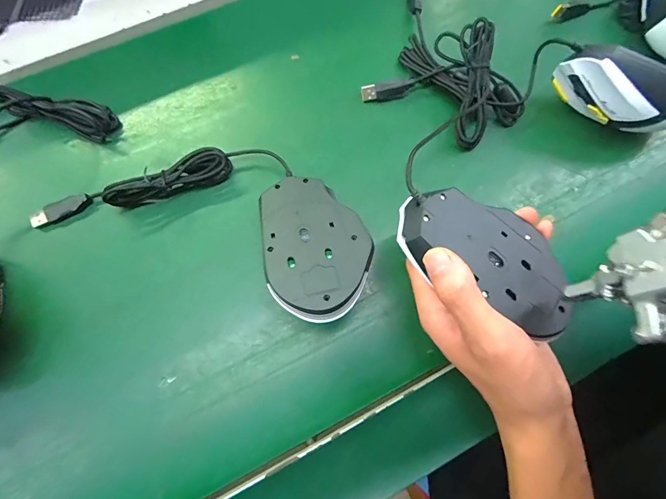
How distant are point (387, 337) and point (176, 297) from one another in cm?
17.1

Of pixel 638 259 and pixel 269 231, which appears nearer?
pixel 638 259

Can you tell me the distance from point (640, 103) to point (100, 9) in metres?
0.504

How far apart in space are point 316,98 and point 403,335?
229 mm

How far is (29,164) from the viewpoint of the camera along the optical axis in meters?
0.326

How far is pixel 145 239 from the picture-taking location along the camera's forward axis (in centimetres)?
30.7

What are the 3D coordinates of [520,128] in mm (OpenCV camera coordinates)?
(174, -112, 335)

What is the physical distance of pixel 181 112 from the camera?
334mm

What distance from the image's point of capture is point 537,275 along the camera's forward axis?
0.227m

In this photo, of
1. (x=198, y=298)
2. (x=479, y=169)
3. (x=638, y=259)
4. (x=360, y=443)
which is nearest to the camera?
(x=638, y=259)

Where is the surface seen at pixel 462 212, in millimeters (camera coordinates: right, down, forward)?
(82, -23, 228)

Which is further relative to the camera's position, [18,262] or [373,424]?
[18,262]

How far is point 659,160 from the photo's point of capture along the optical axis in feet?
1.060

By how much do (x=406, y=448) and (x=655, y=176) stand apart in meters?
0.313

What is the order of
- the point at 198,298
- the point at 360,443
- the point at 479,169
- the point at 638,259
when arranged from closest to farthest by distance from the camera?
1. the point at 638,259
2. the point at 360,443
3. the point at 198,298
4. the point at 479,169

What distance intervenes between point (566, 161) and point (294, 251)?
262 millimetres

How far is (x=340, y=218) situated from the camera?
10.34 inches

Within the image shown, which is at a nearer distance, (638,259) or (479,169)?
(638,259)

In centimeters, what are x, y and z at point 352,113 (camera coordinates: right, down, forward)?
(1.8, -12.6, 33.4)

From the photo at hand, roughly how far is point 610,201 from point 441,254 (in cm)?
20.8

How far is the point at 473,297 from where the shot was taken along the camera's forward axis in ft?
0.649

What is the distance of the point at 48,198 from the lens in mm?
315

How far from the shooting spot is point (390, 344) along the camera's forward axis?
27.3cm
